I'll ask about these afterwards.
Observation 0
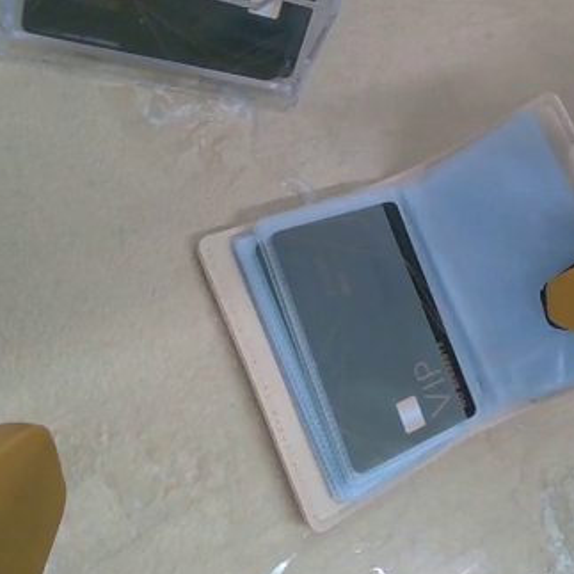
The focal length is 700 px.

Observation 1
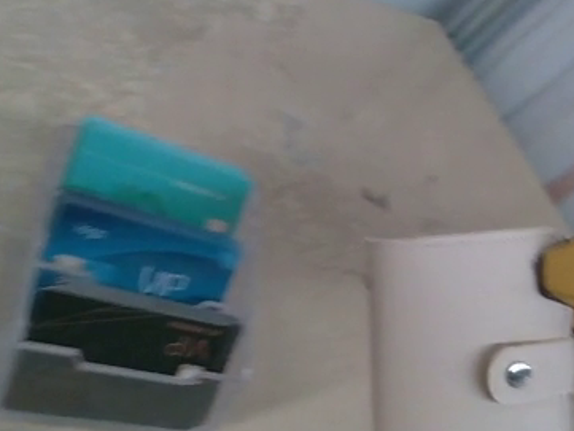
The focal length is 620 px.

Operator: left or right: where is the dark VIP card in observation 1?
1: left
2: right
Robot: 1
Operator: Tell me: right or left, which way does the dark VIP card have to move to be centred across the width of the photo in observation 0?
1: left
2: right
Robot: 1
